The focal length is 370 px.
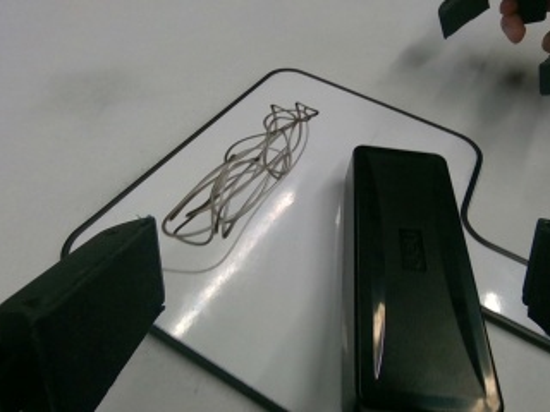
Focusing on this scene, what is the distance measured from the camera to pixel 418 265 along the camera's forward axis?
14.4cm

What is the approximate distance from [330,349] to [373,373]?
3.7cm

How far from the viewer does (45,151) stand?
22.6cm

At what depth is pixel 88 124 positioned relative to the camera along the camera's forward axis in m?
0.243

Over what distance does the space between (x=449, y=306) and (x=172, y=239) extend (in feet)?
0.417

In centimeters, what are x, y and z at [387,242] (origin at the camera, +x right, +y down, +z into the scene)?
(4.6, 1.5, 15.0)

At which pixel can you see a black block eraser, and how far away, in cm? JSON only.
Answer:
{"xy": [413, 258], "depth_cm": 14.6}

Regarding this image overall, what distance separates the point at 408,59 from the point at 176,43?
0.638 ft

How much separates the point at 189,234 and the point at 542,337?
0.170 meters

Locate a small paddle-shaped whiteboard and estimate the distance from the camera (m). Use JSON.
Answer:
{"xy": [306, 249], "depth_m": 0.183}

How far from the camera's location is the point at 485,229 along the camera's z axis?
0.197 metres

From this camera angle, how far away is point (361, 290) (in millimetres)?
137

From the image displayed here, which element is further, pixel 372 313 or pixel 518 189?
pixel 518 189

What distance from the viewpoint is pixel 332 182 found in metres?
0.212

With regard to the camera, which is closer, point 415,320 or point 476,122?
point 415,320

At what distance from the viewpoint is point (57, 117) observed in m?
0.245

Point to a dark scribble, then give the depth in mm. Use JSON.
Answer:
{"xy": [241, 175], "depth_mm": 213}

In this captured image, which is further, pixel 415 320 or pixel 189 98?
pixel 189 98

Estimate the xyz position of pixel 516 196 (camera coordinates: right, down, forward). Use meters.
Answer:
(0.148, -0.006, 0.215)

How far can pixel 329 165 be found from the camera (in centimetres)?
22.1
